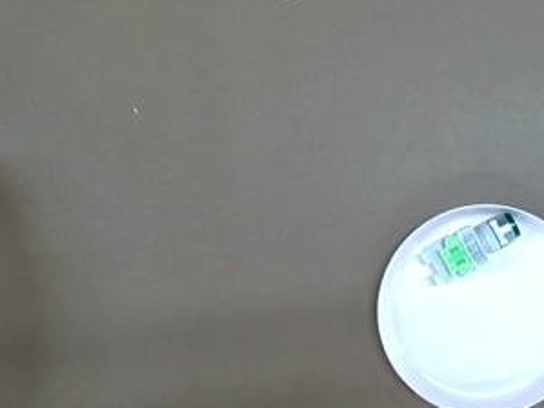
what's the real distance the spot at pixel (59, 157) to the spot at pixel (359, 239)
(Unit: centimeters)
27.9cm
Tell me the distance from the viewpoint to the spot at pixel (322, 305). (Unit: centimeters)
62.3cm
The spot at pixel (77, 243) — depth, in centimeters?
66.2cm
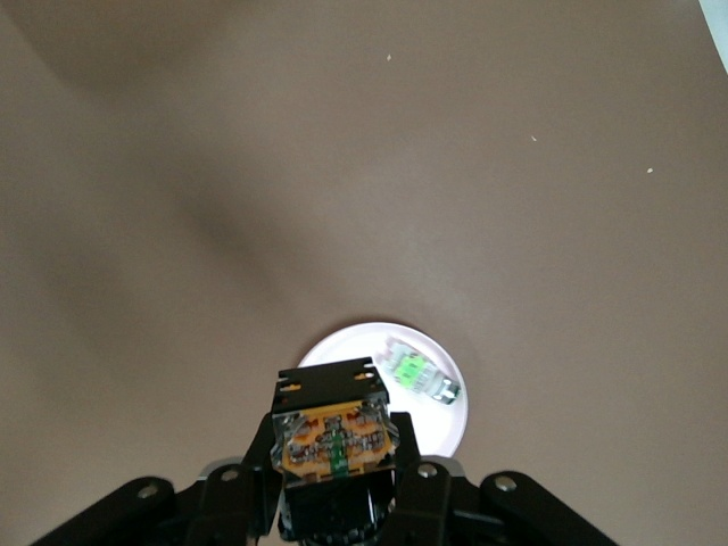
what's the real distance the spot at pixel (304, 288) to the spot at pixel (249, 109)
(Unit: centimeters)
18.5cm
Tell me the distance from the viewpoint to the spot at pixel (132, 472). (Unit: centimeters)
46.5cm
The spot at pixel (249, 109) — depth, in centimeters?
43.2cm
